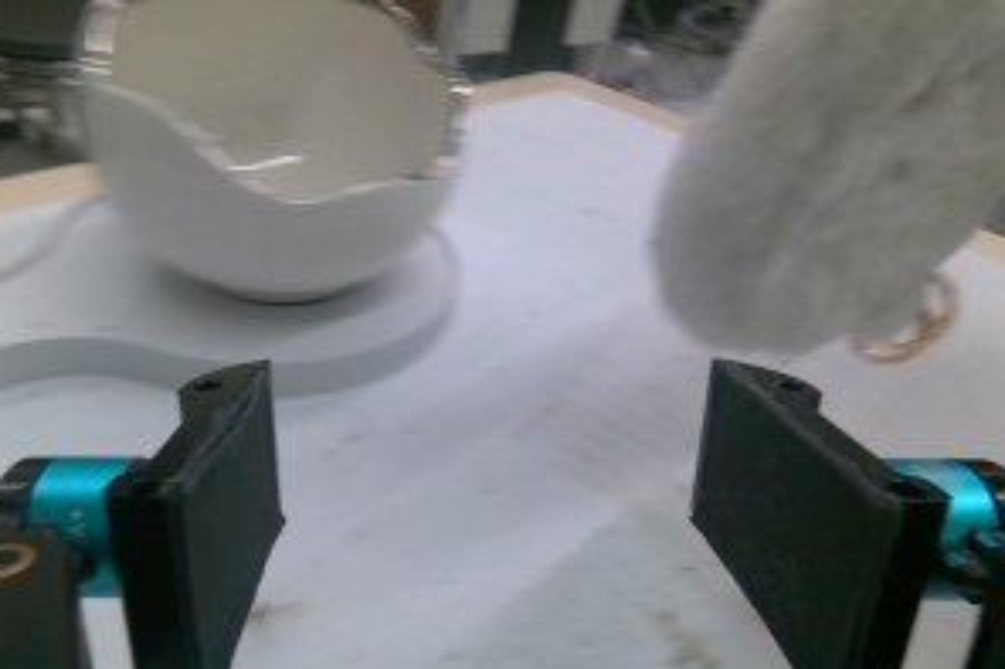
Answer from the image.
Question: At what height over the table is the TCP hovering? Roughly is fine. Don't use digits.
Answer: nine centimetres

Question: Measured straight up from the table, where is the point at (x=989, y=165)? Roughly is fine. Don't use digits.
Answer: twelve centimetres

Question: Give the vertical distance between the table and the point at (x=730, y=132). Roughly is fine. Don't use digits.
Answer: twelve centimetres

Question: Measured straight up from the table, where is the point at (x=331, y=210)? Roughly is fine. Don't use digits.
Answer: seven centimetres

